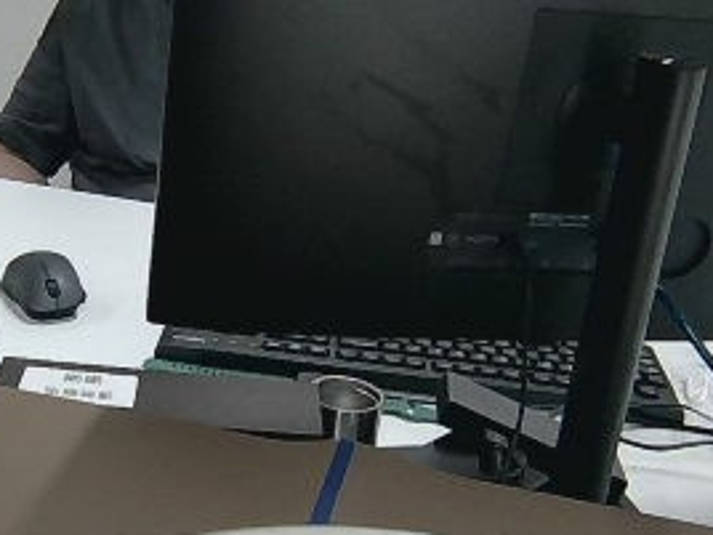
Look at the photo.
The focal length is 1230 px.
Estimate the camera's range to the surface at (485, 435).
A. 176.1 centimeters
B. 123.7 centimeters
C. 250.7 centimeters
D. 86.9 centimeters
D
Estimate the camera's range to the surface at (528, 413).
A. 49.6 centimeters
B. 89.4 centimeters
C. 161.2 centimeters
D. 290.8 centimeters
B
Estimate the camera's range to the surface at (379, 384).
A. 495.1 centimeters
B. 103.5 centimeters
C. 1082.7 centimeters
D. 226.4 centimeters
B
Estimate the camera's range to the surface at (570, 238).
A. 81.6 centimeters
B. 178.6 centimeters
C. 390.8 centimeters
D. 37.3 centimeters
A
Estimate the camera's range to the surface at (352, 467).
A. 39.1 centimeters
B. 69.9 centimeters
B
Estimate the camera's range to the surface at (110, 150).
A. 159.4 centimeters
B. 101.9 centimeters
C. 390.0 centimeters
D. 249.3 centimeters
A
